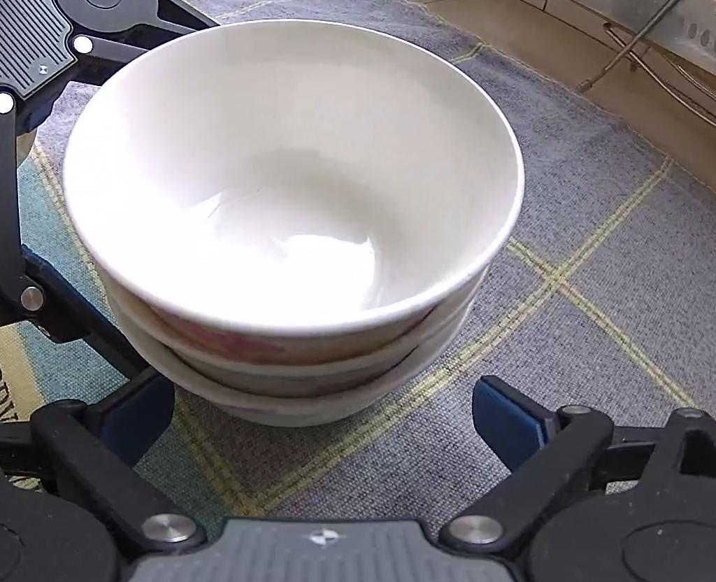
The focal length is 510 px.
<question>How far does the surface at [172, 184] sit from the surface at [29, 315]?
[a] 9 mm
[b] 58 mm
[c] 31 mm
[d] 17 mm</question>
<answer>b</answer>
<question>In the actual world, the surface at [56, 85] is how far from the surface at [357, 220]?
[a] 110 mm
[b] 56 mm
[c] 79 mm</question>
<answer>a</answer>
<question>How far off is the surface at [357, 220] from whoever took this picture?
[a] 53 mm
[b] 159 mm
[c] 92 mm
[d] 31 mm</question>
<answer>b</answer>
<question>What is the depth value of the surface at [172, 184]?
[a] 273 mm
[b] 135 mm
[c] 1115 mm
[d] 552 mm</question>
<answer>b</answer>
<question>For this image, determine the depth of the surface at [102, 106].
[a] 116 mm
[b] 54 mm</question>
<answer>a</answer>
